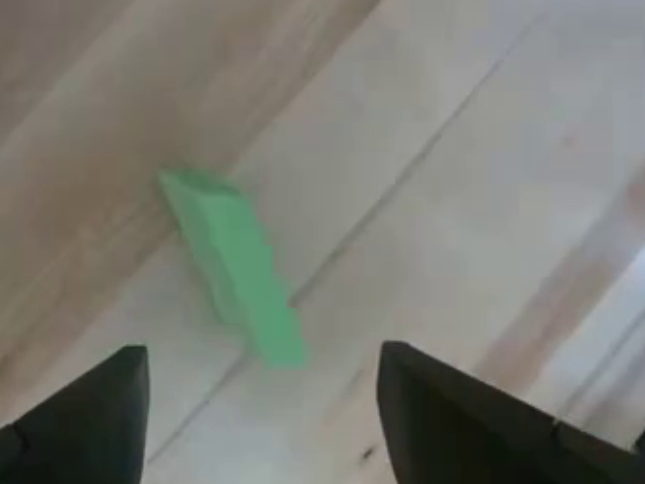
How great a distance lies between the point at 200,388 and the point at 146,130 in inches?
2.94

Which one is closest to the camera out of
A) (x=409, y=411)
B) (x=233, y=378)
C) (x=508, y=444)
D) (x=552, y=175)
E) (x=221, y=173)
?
(x=508, y=444)

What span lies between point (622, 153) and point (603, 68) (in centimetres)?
4.1

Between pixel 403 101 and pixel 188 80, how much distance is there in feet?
0.22

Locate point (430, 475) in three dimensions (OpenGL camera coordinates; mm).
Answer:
(15, -33, -90)

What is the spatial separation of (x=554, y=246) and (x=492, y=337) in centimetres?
4.1

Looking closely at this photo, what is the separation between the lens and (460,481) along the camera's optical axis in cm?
8.2

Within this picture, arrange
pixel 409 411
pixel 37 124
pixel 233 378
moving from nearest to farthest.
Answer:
pixel 409 411
pixel 37 124
pixel 233 378

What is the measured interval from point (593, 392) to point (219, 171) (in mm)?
241

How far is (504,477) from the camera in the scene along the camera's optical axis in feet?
0.24

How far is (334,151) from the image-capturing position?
0.562ft

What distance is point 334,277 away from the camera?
0.615 ft

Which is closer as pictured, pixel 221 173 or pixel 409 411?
pixel 409 411

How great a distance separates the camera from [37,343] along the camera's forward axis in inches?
5.39

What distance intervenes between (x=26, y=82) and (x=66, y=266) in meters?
0.04

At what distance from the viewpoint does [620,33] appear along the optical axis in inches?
9.01

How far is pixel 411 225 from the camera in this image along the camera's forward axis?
20.0 centimetres

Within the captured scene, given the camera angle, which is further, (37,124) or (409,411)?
(37,124)

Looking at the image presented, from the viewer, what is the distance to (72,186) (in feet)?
0.43

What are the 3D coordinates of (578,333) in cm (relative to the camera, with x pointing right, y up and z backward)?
(10.7, -4.0, -28.8)

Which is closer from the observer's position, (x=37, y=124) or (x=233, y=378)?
(x=37, y=124)

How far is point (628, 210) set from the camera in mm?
274

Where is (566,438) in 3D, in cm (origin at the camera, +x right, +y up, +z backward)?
(2.7, -2.2, -7.6)
